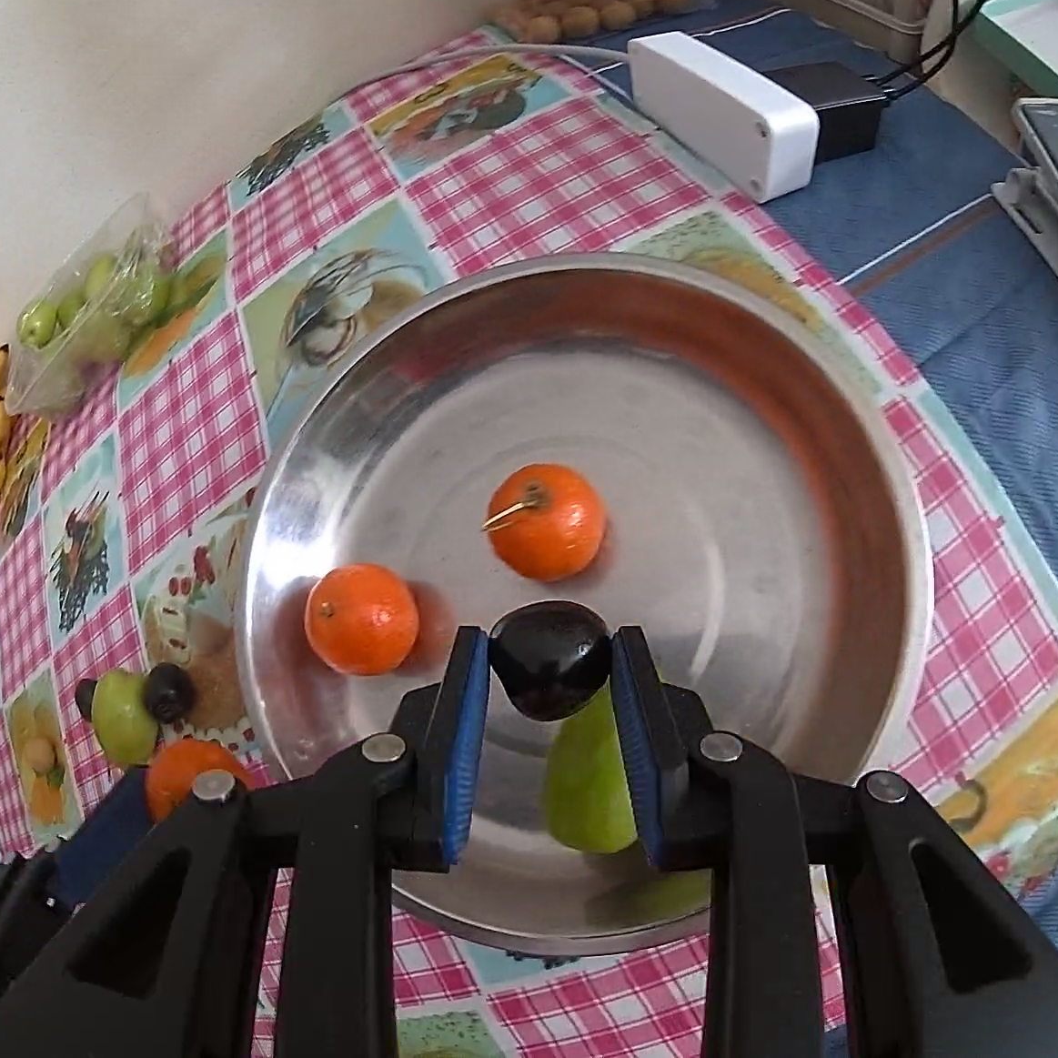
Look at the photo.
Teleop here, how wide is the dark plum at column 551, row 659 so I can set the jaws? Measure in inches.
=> 1.0 inches
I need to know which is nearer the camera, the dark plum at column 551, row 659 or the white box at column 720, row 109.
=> the dark plum
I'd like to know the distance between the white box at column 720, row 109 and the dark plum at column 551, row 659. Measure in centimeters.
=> 23.3 centimeters
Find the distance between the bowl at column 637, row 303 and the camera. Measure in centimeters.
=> 18.8 centimeters
